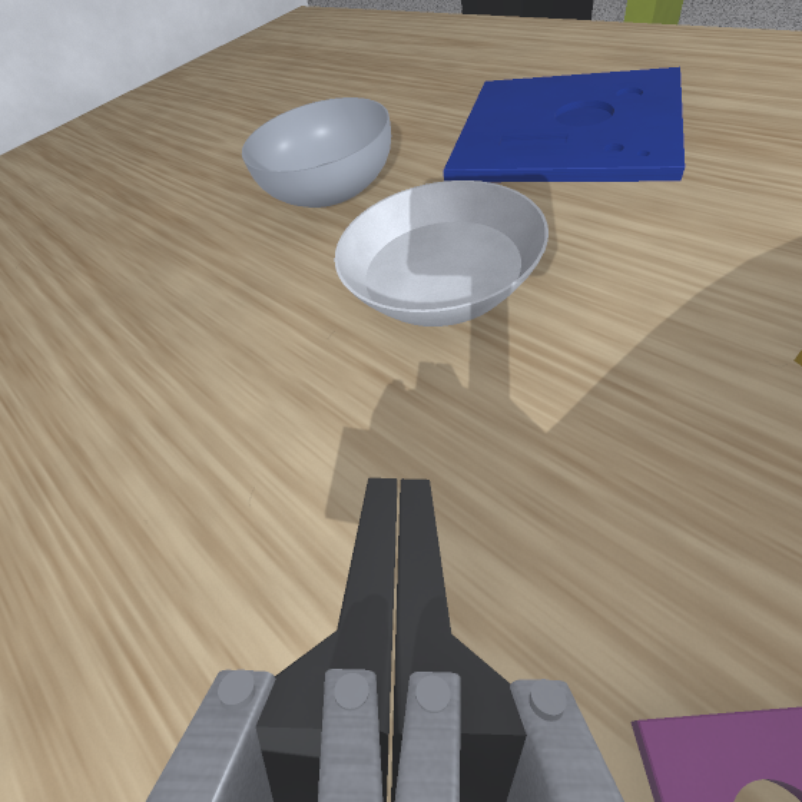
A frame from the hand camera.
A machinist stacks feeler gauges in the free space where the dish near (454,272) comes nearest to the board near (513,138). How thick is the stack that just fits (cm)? about 4.4 cm
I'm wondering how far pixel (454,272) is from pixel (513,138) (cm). about 14.3 cm
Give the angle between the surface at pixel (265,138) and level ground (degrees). about 84 deg
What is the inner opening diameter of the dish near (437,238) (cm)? about 10.6 cm
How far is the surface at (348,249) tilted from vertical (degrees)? about 28 deg
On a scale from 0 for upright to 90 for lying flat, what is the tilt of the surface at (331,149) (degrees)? about 48 deg
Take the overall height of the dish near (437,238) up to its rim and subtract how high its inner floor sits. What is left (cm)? about 1.8 cm
